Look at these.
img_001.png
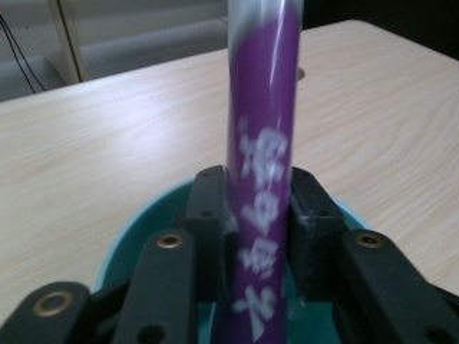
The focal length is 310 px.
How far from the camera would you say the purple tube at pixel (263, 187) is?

~8.1 cm.

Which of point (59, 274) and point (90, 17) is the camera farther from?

Point (90, 17).

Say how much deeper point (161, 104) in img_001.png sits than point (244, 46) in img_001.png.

~23.6 cm.

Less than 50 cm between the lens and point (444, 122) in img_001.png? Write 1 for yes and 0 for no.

1

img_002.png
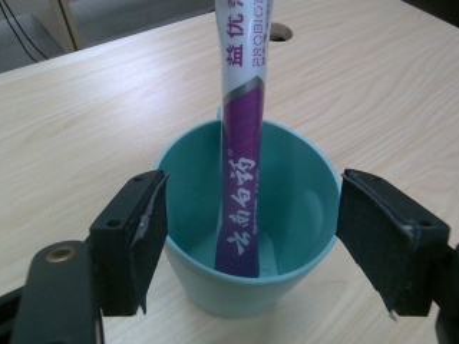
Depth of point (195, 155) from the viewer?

~17.7 cm.

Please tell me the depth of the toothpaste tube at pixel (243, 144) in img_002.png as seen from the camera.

~13.2 cm.

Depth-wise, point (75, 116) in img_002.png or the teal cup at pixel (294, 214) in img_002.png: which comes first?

The teal cup at pixel (294, 214) in img_002.png.

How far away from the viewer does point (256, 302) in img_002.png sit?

~14.7 cm.

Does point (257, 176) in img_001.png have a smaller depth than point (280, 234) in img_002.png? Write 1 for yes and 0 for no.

1

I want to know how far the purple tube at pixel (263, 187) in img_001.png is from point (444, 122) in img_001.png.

~34.1 cm.

